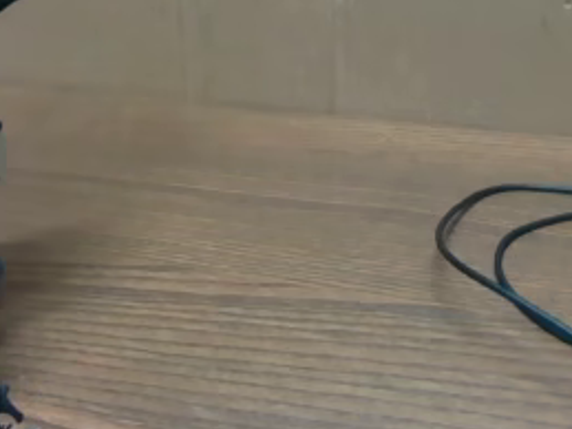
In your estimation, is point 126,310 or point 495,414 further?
point 126,310

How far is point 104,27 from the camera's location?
0.691 metres

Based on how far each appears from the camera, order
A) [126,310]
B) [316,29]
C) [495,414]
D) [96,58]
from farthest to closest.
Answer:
[96,58], [316,29], [126,310], [495,414]

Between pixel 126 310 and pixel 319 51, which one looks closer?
pixel 126 310

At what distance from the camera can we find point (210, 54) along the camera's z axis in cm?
66.8

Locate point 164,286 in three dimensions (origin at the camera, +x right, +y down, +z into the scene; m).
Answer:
(-0.070, 0.041, 0.439)

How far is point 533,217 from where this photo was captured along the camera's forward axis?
486 mm

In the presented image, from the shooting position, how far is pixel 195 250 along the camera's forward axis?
1.544 ft

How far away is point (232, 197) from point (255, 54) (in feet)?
0.611

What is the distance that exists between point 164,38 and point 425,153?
27.4 centimetres

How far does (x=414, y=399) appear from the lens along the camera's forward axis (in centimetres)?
35.1

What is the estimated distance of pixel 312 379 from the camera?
1.204 feet

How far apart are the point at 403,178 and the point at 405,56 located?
0.423ft

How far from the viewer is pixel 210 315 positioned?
16.32 inches

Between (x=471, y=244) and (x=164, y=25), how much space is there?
0.370 m

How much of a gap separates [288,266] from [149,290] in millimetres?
84

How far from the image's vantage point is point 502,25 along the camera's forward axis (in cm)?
56.9

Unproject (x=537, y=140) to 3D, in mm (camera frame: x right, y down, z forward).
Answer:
(215, -63, 590)

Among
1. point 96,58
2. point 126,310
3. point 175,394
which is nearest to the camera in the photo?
point 175,394

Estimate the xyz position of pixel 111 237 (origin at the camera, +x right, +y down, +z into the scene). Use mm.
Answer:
(-113, 14, 488)

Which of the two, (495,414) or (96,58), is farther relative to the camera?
(96,58)

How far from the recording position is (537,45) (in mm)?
567

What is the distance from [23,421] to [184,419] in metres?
0.074
